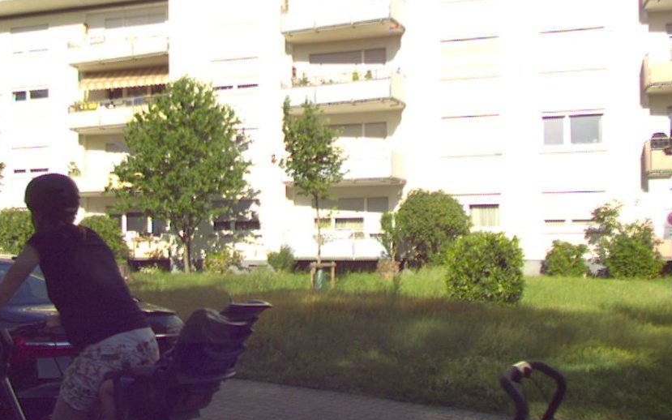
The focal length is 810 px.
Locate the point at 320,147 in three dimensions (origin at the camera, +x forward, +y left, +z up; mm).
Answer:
(19504, 414, 1445)

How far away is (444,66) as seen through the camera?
30.6 meters

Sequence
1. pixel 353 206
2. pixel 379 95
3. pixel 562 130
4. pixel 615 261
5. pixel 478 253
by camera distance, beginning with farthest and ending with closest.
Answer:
pixel 562 130 → pixel 353 206 → pixel 379 95 → pixel 615 261 → pixel 478 253

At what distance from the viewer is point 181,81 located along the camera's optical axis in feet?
107

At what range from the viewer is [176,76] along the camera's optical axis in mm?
32516

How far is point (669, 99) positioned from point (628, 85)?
1305 millimetres

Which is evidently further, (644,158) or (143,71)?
(143,71)

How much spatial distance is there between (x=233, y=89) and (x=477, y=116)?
9.37 m

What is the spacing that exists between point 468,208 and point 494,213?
3.06 ft

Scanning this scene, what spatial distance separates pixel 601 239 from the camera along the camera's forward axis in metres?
29.5

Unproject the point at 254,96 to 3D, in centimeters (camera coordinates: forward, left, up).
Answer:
(3210, 330, 437)

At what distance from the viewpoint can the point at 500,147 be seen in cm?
3015

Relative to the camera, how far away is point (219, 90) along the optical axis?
3225 cm

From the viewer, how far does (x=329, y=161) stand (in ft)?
63.0

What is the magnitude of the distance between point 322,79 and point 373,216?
219 inches

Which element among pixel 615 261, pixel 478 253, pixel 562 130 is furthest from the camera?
pixel 562 130

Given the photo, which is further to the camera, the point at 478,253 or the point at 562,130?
the point at 562,130

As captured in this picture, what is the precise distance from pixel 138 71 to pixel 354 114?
32.8 ft

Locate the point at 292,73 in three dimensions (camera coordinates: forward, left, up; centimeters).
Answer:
(3190, 179, 521)

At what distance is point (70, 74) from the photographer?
34.1 meters

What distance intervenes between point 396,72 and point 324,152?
1268 centimetres

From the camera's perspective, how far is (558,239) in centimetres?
2967

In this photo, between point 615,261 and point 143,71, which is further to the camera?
point 143,71
